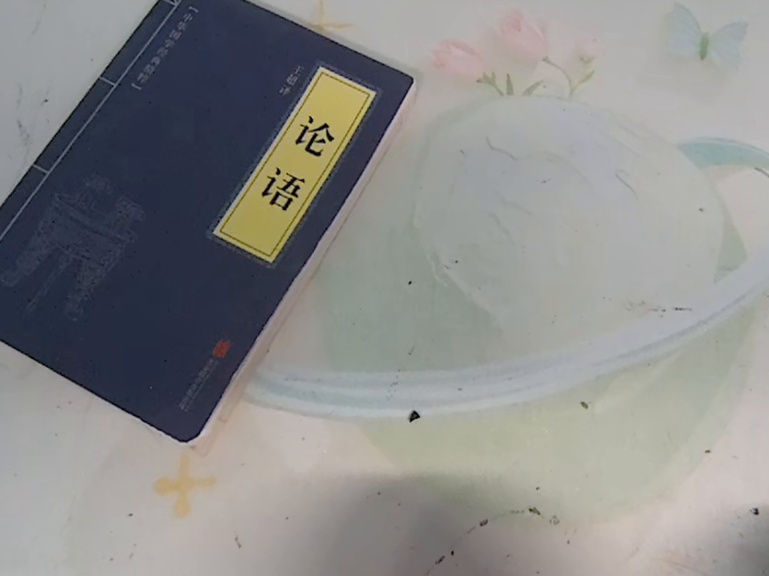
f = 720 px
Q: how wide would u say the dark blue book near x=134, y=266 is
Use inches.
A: 5.1 inches
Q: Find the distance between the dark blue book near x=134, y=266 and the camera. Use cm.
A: 30.0 centimeters
